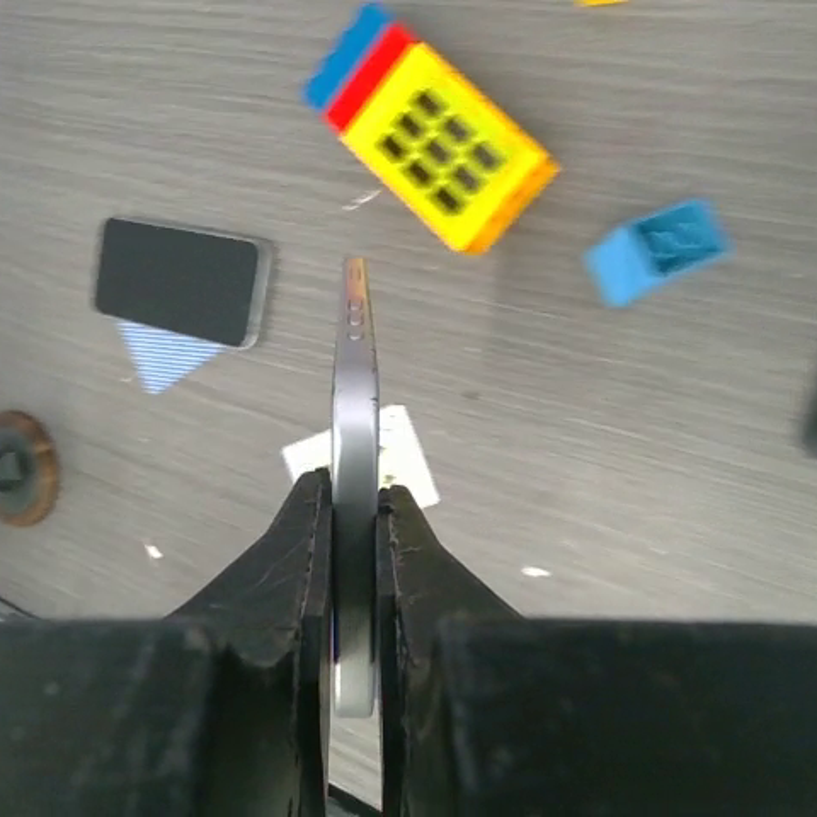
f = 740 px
Prompt: How is the phone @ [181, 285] positioned relative to the camera? Give its x, y, z in meters, where the axes are x right, y down, z forward.
Response: (-0.130, -0.085, 0.496)

